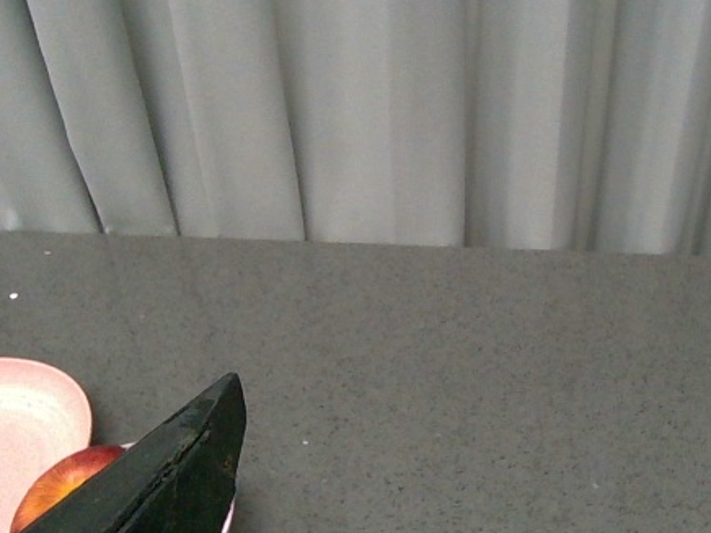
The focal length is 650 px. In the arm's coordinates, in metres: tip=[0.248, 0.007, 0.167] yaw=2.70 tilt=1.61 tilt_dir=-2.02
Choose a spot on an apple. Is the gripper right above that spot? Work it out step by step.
Apple: pixel (51, 481)
Where the gripper would land: below the picture
Offset right in the picture ≈ -0.210 m
Offset up in the picture ≈ 0.151 m
Picture right, in the arm's axes = (cos(yaw), sin(yaw)) = (cos(2.70), sin(2.70)) = (-0.904, 0.427)
Picture up, in the arm's axes = (-sin(yaw), cos(yaw)) = (-0.427, -0.904)
Move = offset right * picture right + offset up * picture up = -0.210 * (-0.904, 0.427) + 0.151 * (-0.427, -0.904) = (0.125, -0.226) m
Target = tip + move = (0.248, 0.007) + (0.125, -0.226) = (0.373, -0.219) m
Length of the move = sqrt(0.125^2 + (-0.226)^2) = 0.258 m
Lined up (within 0.02 m)? 0.258 >= 0.02, so no
